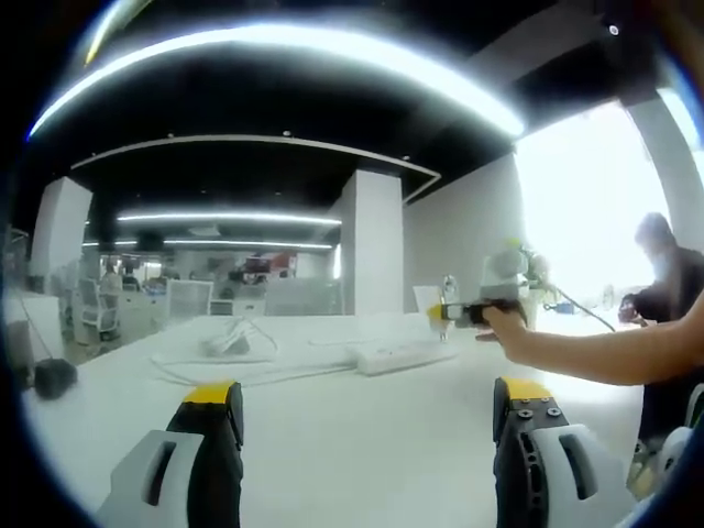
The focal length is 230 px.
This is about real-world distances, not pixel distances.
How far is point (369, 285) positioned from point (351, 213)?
1.032m

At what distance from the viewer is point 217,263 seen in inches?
162.88

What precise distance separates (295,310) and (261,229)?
378.0 centimetres

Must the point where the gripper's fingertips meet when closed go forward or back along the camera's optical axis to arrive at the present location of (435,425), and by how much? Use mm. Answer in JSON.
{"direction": "forward", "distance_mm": 60}

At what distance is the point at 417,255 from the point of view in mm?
3993

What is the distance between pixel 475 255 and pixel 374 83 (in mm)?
2295

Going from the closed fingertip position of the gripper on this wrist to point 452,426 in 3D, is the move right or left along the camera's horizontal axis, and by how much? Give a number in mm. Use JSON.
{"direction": "right", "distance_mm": 90}

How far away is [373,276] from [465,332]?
2433 millimetres

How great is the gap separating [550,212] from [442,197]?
6.150 ft

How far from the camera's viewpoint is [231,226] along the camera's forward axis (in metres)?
4.216

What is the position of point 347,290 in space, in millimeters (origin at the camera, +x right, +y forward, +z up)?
(-203, 3222, -209)

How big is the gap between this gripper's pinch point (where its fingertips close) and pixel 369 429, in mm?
112

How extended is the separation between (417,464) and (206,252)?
5.133 m

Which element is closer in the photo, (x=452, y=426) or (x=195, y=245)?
(x=452, y=426)

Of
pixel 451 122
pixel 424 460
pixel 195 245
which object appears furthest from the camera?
pixel 195 245

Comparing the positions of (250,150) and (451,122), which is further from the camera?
(250,150)

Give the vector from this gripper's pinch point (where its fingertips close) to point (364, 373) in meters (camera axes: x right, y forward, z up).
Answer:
(0.007, 0.206, -0.096)

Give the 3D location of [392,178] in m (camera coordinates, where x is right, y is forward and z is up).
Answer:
(0.451, 3.231, 1.440)

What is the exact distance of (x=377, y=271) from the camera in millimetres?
3094

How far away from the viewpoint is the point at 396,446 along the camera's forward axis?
156 mm

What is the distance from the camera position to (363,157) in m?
2.834

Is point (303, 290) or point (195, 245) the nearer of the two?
point (303, 290)

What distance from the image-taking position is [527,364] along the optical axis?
24.5 cm

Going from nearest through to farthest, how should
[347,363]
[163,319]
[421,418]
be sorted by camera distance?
[421,418]
[347,363]
[163,319]

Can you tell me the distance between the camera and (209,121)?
1755mm

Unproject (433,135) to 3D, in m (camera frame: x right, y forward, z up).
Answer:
(0.851, 2.296, 1.650)

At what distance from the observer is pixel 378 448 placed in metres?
0.154
